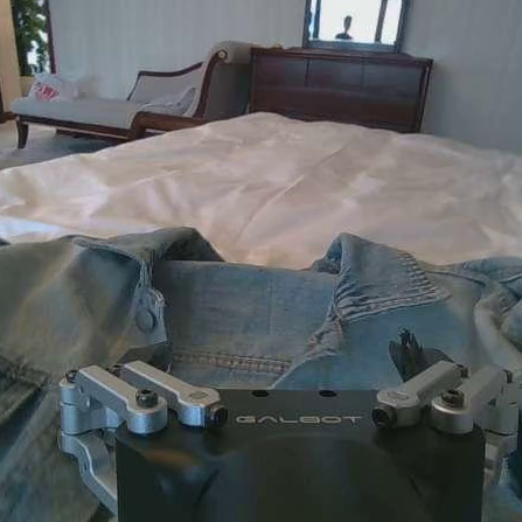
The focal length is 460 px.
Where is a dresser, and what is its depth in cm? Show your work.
Location: (311, 84)
Edge pixels: (253, 74), (425, 96)
Span in the image = sqrt((425 - 253)^2 + (96 - 74)^2) = 173 px
True span ≈ 112.8 cm
Distance from the camera = focal length * true span / span in the image = 460 * 112.8 / 173 = 299.9 cm
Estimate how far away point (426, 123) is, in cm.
326.2
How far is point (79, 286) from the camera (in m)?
0.34
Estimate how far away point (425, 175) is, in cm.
98.0
